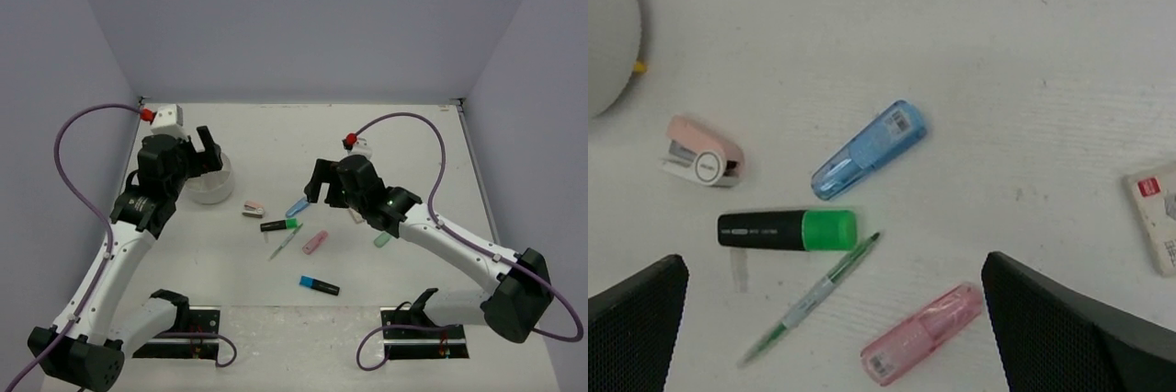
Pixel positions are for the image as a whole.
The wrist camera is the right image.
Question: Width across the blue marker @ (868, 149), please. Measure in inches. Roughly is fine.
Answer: The blue marker @ (868, 149): about 1 inch.

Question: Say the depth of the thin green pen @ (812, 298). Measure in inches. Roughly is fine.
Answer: 13 inches from the camera.

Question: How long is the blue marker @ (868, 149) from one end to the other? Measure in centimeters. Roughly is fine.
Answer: Estimated 9 centimeters.

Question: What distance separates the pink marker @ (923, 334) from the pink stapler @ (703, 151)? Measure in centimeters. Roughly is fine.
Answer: 19 centimeters

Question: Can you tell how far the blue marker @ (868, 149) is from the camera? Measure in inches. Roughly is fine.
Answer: 12 inches.

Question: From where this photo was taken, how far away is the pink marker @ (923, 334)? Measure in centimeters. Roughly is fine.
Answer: 30 centimeters or so.

